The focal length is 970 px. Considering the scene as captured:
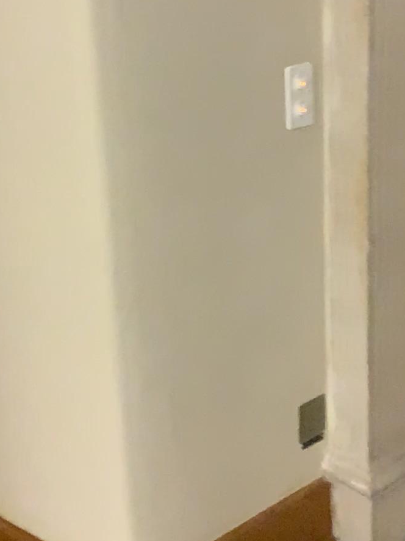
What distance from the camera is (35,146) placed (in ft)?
6.30

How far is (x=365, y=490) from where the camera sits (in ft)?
8.06

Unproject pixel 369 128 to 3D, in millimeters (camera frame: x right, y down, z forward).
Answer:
(373, -315, 2155)

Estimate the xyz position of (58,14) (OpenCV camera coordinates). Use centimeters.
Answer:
(-27, -48, 179)

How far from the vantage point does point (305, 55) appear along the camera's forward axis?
2161mm

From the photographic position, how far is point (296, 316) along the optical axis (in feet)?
7.76

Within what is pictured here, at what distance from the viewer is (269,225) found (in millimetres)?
2213

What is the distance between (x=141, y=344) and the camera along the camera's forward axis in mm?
2042

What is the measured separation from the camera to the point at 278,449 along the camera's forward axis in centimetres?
243

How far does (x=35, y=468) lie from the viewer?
2.27 m

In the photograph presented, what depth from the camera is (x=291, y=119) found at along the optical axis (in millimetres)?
2189
